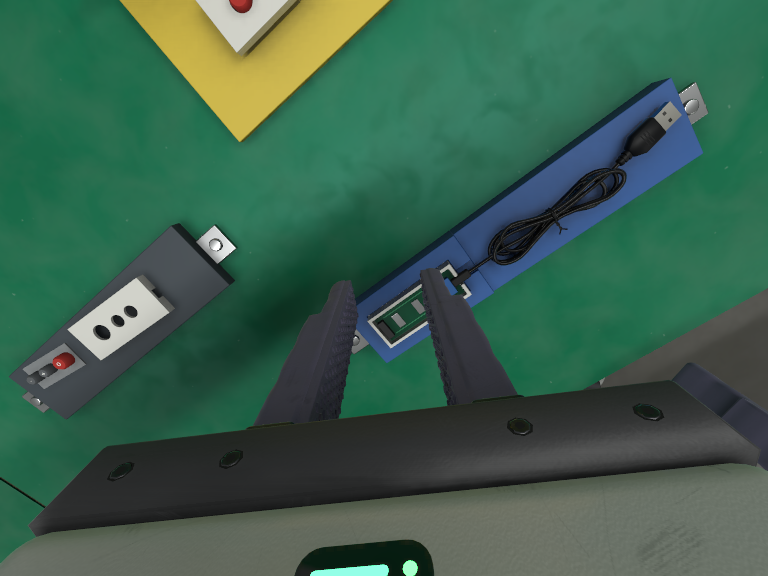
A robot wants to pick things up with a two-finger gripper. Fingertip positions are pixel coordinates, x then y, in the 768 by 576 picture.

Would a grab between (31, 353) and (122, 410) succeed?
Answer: No

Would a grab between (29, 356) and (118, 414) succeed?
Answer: No

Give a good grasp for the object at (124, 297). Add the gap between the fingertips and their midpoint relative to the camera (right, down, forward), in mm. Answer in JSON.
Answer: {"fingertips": [[86, 286], [165, 355]], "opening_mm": 82, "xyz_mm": [-218, 29, 295]}

